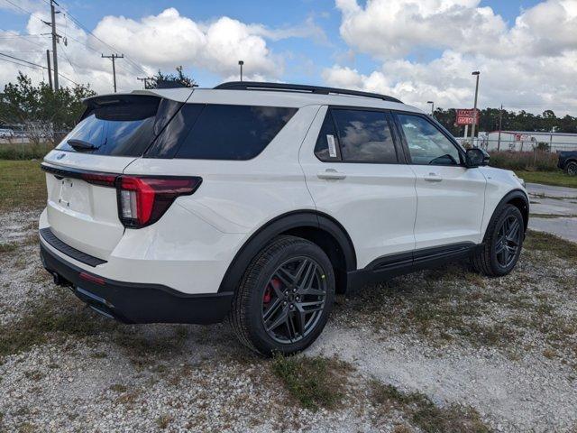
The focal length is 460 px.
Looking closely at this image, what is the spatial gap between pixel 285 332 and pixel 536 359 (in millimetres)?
1788

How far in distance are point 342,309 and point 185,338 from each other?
1385 mm

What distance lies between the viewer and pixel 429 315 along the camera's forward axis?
3.91 meters

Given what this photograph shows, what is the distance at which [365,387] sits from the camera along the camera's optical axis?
2.83 metres

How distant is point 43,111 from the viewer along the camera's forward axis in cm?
2702

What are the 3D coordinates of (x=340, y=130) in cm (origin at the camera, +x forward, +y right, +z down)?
(337, 38, -63)

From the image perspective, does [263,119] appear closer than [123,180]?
No

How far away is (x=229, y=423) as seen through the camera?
8.04 ft

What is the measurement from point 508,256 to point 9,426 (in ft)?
15.7

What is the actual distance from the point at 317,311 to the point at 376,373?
0.56 meters

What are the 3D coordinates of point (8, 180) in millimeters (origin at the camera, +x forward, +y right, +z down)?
(12367, -7543, -960)

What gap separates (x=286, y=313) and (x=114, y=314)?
3.53ft

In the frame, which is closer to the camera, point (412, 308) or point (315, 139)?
point (315, 139)

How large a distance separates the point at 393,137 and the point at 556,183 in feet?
56.1

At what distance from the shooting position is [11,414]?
2473mm

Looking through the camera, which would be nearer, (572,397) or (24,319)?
(572,397)

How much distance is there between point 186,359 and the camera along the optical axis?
10.2ft

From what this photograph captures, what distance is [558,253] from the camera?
6047 mm

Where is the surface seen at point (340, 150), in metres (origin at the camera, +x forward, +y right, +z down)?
(3.32, 0.38, -0.48)

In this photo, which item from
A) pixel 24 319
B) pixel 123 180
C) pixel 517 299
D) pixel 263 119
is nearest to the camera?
pixel 123 180

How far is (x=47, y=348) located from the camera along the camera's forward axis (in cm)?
317

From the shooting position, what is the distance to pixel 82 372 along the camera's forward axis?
2908 mm

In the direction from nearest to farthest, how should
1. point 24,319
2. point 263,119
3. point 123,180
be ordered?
1. point 123,180
2. point 263,119
3. point 24,319
